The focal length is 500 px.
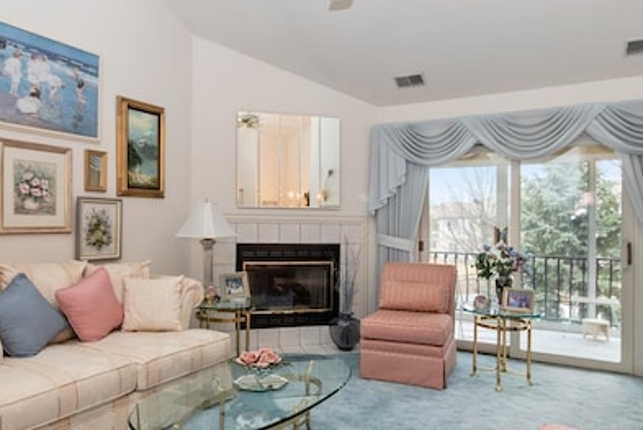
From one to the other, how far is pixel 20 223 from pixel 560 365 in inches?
171

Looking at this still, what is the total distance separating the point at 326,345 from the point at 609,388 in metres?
2.36

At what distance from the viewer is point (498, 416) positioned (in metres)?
3.19

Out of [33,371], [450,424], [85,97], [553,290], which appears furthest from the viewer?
[553,290]

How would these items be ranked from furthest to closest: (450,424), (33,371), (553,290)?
(553,290)
(450,424)
(33,371)

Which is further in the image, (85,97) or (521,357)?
(521,357)

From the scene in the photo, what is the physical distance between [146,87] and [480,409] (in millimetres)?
3481

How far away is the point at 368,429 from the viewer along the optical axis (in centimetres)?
291

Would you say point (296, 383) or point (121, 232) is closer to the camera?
point (296, 383)

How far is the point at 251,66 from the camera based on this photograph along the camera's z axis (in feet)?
15.7

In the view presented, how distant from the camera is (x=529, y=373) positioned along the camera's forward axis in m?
3.82

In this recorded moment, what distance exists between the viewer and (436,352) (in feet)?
12.1

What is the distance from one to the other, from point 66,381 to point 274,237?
2.63m

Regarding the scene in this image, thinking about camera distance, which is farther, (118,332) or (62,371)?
(118,332)

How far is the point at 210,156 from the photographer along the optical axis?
467cm

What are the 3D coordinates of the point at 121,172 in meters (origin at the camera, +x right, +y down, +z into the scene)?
(-1.55, -0.33, 3.89)

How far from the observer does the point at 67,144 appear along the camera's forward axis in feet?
11.5

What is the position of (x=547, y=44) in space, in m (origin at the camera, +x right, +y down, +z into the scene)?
(1.67, -1.25, 3.82)

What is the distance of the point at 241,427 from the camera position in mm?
2021

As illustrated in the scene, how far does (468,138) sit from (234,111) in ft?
7.09

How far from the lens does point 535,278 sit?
4526 millimetres

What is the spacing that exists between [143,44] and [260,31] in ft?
3.20

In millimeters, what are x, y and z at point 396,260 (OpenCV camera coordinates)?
(738, 456, 4989)
